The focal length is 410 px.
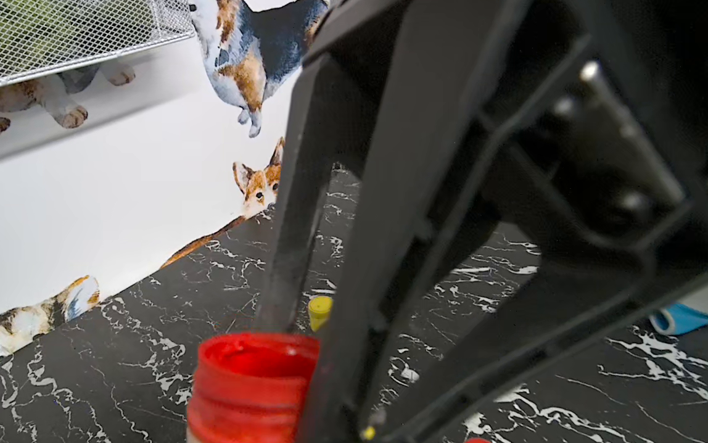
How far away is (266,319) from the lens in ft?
0.320

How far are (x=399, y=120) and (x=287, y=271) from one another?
0.154 feet

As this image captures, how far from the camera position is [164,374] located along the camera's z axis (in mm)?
446

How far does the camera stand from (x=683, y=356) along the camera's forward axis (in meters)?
0.484

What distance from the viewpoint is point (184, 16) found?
54.3cm

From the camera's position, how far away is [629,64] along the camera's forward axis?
0.221ft

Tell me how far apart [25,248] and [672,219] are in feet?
2.245

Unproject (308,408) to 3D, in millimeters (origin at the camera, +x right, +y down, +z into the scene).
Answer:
(-8, 30, 69)

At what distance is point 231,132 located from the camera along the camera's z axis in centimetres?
78.0

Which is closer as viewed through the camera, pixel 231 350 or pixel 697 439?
pixel 231 350

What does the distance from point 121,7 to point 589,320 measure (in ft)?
1.892

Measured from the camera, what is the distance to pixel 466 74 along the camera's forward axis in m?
0.061

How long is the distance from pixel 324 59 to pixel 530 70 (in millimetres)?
50

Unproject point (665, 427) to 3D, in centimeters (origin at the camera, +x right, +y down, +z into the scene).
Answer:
(25.2, 16.6, 41.2)

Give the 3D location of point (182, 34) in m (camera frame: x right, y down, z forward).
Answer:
(-0.228, -0.232, 0.534)

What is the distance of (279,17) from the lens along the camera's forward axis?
814 mm

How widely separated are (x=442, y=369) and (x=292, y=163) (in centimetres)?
5.3

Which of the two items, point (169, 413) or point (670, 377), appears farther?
point (670, 377)

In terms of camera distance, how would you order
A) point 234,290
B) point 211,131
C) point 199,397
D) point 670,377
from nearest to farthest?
point 199,397 → point 670,377 → point 234,290 → point 211,131

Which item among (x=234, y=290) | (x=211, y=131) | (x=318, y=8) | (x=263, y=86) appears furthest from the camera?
(x=318, y=8)

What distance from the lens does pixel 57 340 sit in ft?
1.632

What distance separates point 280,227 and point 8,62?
0.473m

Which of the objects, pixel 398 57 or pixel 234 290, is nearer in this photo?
pixel 398 57
